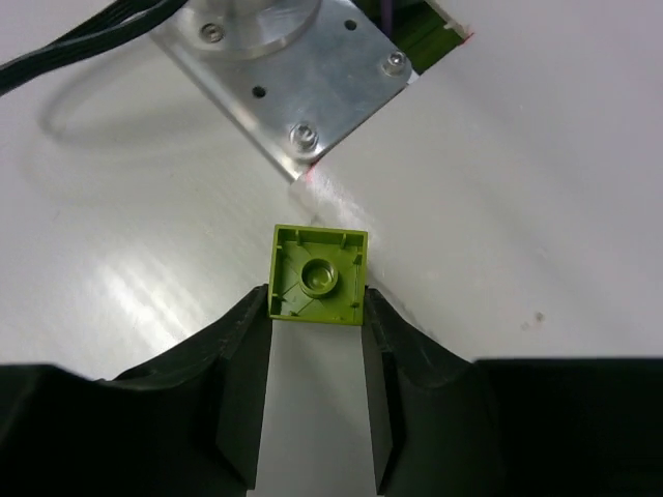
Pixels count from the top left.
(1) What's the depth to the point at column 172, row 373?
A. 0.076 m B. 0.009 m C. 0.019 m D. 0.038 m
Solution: A
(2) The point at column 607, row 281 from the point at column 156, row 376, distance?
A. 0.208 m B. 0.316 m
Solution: A
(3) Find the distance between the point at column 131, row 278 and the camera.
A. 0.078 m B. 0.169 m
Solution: B
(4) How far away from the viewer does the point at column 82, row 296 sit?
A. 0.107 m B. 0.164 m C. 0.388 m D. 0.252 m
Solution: B
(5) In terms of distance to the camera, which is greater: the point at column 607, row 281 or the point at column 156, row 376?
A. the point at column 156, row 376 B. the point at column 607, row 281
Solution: B
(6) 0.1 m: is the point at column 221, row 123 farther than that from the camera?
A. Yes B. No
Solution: A
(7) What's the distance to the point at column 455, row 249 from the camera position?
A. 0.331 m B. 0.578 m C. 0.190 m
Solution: C
